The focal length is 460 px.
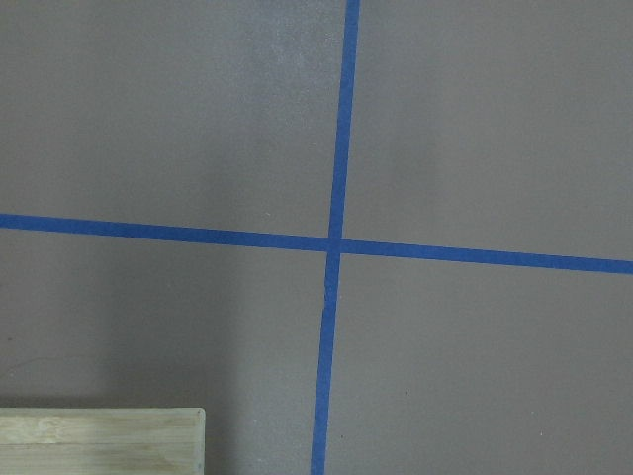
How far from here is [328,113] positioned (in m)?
0.340

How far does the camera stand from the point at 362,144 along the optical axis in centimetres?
34.1

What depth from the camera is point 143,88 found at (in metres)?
0.330

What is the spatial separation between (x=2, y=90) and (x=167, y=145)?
4.79 inches

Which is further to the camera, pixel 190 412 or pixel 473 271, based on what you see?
pixel 473 271

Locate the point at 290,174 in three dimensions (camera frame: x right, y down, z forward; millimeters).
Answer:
(-20, -45, 336)

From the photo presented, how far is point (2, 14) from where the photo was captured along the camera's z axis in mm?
324

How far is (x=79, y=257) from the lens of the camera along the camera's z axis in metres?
0.323

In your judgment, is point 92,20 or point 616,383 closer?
point 92,20

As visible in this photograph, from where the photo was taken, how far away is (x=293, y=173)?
1.104ft

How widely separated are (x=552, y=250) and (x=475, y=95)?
0.133 metres

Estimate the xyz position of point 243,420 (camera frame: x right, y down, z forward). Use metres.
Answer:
(-0.053, 0.133, 0.329)

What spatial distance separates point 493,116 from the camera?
1.147 feet

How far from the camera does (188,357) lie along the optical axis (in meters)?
0.327

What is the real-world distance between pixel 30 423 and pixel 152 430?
0.259 feet

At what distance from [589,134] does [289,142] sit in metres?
0.235

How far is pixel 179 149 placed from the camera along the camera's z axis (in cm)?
33.0

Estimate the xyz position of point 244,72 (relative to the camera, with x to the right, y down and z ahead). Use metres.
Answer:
(-0.053, -0.120, 0.336)

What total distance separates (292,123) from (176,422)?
0.735ft

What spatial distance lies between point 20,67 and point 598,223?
0.445 m
